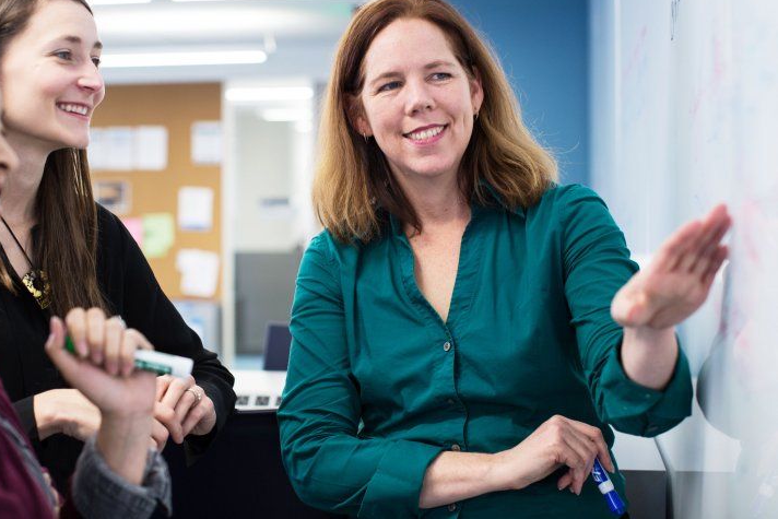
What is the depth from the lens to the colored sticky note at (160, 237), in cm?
884.4
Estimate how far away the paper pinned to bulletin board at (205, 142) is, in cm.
872.7
